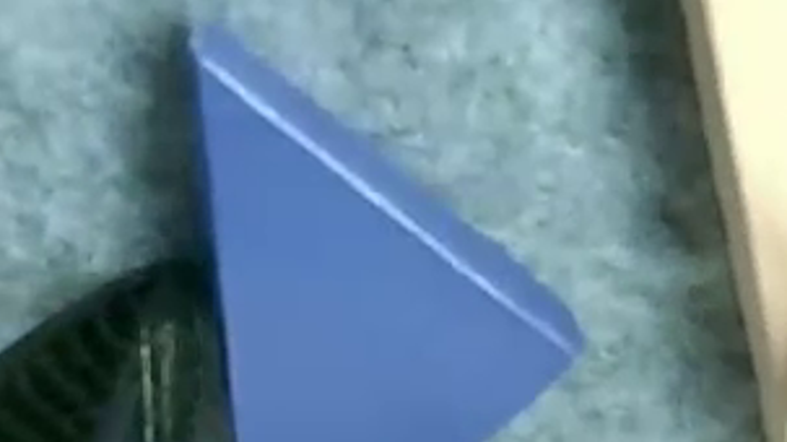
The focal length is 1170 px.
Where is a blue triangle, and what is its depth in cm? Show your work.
Location: (346, 318)
Endpoints: (222, 327), (550, 291)
Span in the image = sqrt((550 - 222)**2 + (327 - 291)**2) = 330 px
Real span ~ 3.1 cm
Depth = focal length * real span / span in the image = 1170 * 3.1 / 330 = 11.0 cm
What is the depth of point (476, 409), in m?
0.110
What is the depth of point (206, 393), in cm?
12.0
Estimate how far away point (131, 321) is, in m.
0.109
